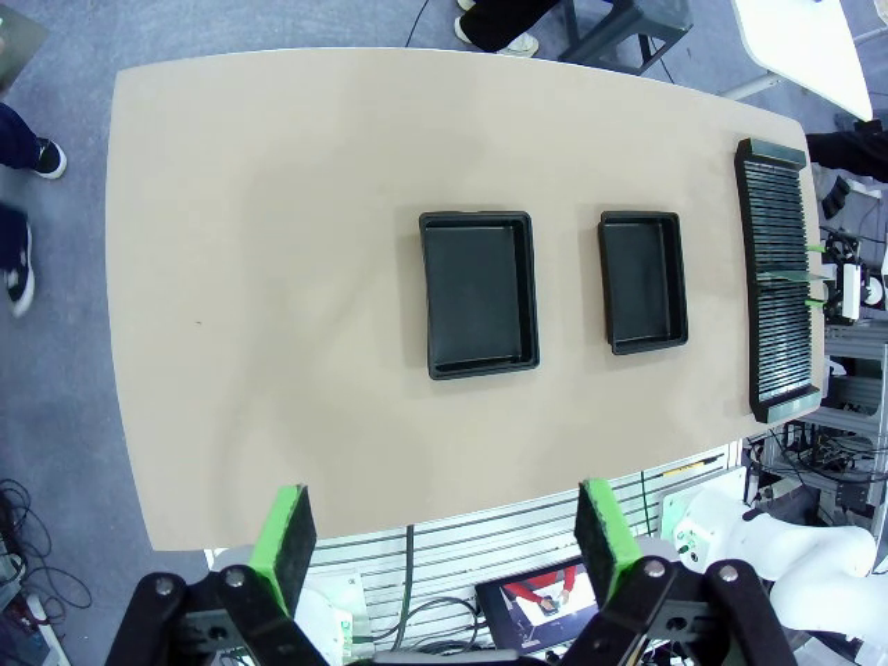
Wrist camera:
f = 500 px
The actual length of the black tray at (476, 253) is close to 18.8 centimetres.
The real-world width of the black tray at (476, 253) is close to 12.8 centimetres.
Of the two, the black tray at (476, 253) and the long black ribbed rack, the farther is the long black ribbed rack.
